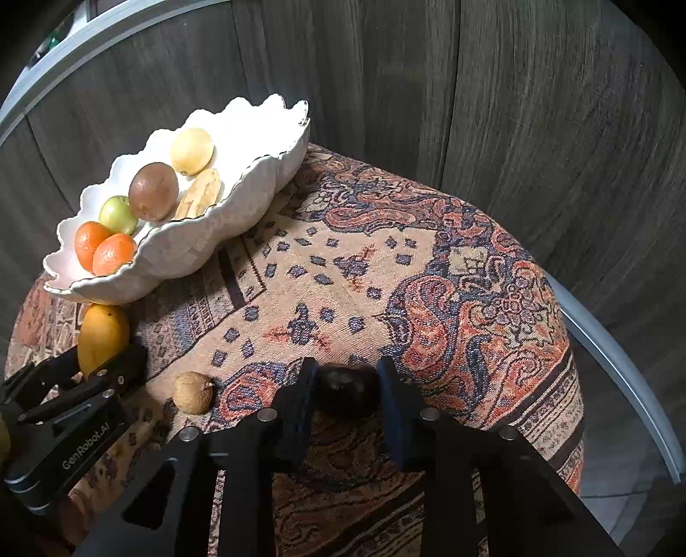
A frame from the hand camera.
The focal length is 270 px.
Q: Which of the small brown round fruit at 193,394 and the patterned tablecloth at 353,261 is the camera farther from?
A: The patterned tablecloth.
